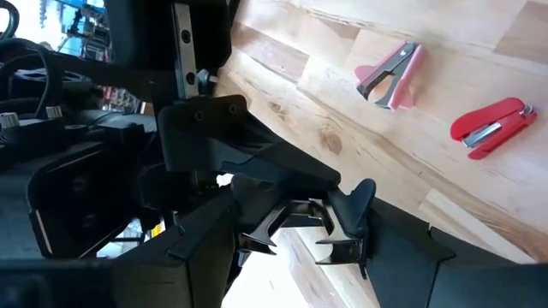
Operator: Ignore everything else; how wide is the small red stapler at pixel (484, 128)?
Robot: Looks like 2.3 cm.
Operator: What is the depth value of the small red stapler at pixel (484, 128)?
Robot: The depth is 16.9 cm.
